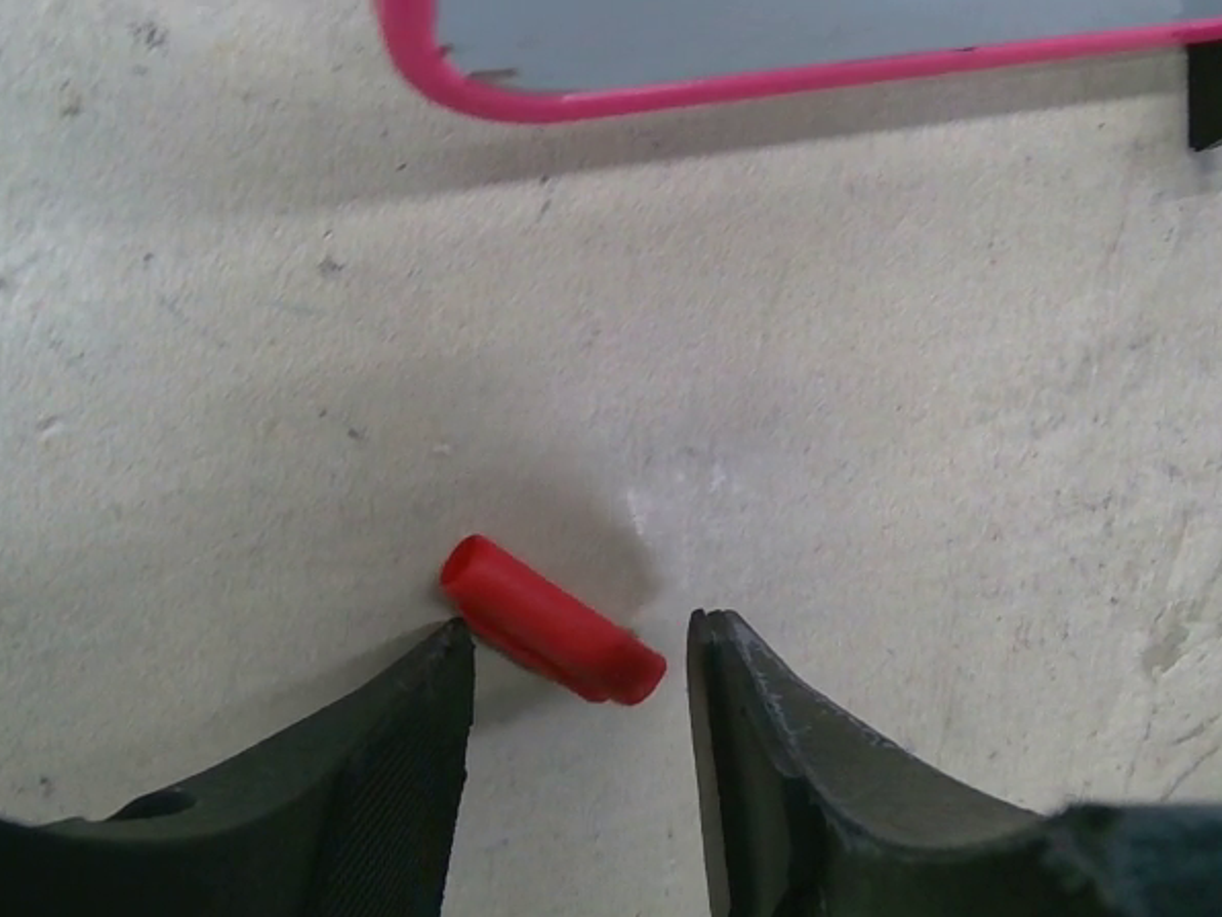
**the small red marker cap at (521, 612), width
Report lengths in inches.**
roughly 0.6 in

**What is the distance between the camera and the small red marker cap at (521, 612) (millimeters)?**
147 mm from the camera.

